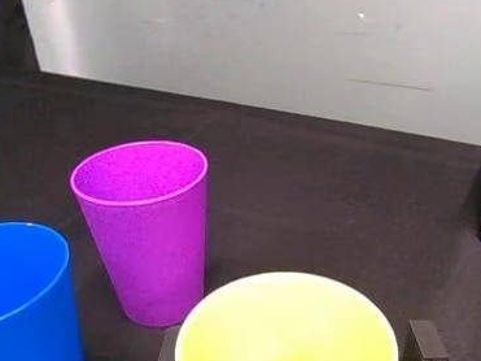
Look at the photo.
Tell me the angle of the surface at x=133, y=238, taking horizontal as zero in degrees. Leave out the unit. 84
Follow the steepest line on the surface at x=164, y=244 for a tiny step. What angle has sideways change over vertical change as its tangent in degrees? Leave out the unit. 7
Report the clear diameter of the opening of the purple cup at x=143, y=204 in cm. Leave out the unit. 6
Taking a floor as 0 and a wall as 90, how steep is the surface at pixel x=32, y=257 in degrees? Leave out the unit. 82
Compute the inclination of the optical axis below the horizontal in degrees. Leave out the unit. 28
